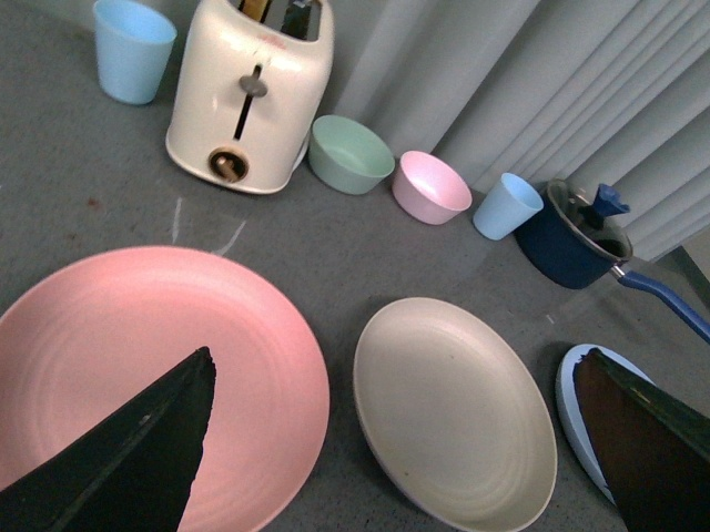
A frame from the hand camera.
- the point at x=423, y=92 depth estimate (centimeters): 64
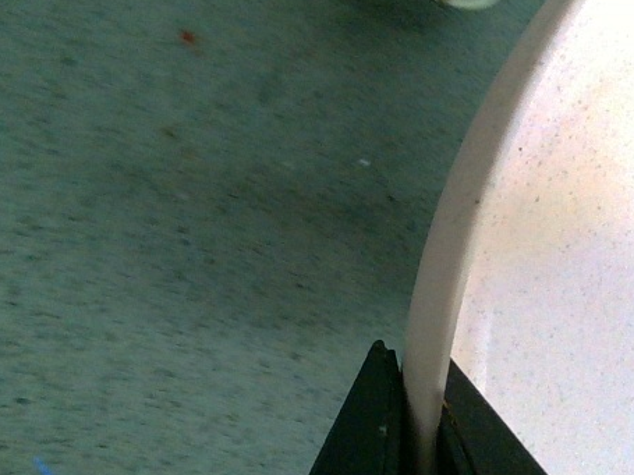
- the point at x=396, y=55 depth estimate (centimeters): 30
